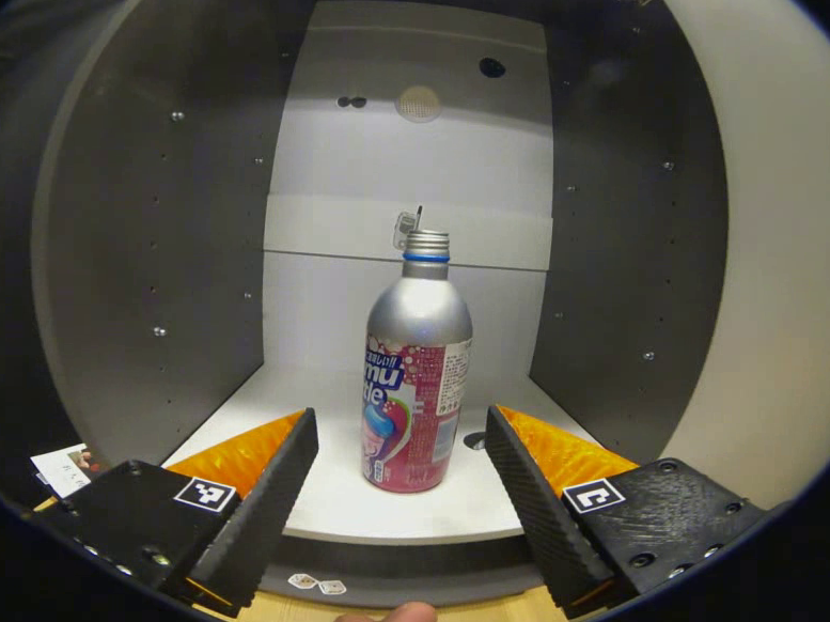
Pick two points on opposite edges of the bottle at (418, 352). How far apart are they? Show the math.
Actual span ≈ 5.5 cm
Opposite edges: (366, 345), (468, 359)
Span in pixels = √((468 - 366)² + (359 - 345)²) = 103 px
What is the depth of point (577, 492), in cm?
6.6
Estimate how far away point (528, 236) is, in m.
0.381
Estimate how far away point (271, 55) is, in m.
0.272
